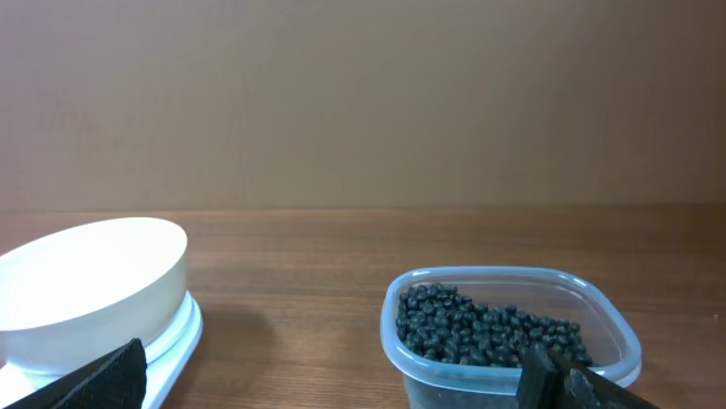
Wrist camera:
Operator: What lateral offset do the fingertips have to make up to be aligned with the white bowl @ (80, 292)?
1: 25.2cm left
2: 25.2cm right
Robot: 1
Operator: how far ahead of the gripper tips is the white bowl along its axis
1: 24.5cm
2: 16.8cm
Robot: 1
Operator: What forward distance along the approach axis separates the fingertips from the white scale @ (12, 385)?
1: 2.2cm
2: 8.2cm
3: 15.9cm
4: 4.2cm
Robot: 3
